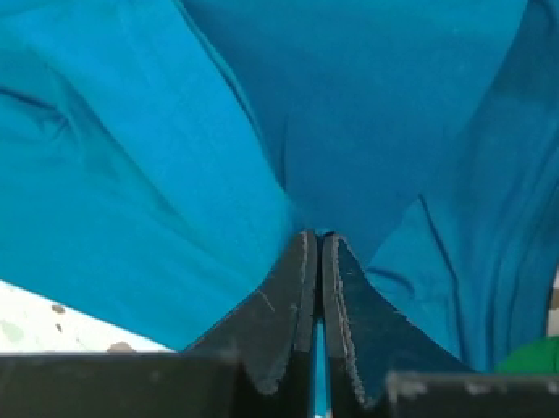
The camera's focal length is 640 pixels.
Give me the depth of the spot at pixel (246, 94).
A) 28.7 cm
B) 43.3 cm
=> A
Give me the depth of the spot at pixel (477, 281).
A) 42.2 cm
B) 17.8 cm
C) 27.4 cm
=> C
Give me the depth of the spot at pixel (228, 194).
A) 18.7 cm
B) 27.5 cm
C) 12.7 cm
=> B
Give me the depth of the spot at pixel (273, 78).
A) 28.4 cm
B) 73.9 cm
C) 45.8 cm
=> A
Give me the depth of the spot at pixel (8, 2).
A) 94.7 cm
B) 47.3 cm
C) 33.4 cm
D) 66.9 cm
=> C
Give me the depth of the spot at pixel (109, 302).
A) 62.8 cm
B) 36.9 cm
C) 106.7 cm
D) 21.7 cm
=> B
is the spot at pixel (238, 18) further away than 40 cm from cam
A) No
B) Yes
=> A
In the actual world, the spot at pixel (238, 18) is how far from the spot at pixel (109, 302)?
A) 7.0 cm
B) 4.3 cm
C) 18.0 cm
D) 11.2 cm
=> C
